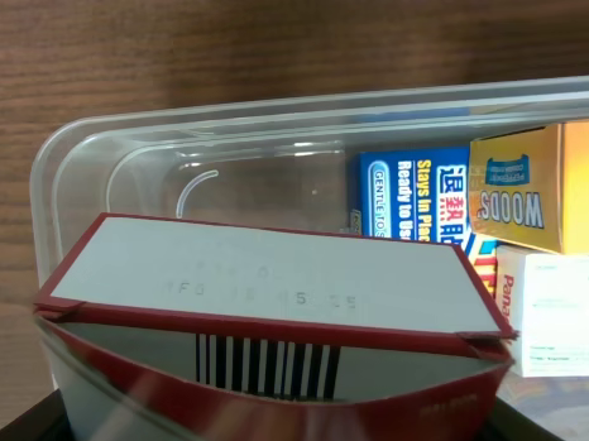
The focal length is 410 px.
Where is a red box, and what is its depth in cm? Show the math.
Location: (244, 340)
Opposite edges: (42, 333), (513, 336)
Size in the image = sqrt((513 - 42)**2 + (336 - 333)**2) = 471 px
True size ~ 6.8 cm
Distance from the camera = focal length * true size / size in the image = 410 * 6.8 / 471 = 5.9 cm
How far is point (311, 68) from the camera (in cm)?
20.1
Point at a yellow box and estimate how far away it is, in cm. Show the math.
Location: (564, 176)
Opposite edges: (563, 123), (563, 252)
Size in the image = 252 - 123 = 129 px
True size ~ 4.0 cm
Distance from the camera = focal length * true size / size in the image = 410 * 4.0 / 129 = 12.7 cm
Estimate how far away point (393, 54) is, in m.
0.199
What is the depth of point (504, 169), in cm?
15.1
